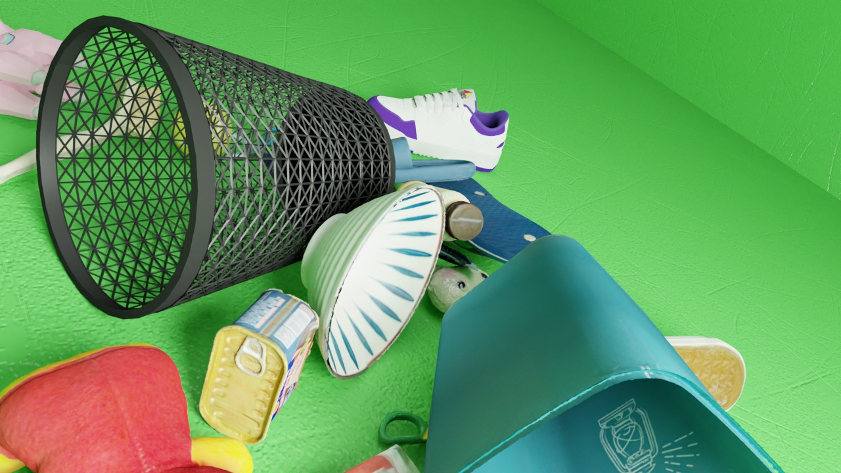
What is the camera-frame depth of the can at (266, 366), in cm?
43.2
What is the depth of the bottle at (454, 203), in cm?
69.2
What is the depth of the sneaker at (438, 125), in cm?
95.5
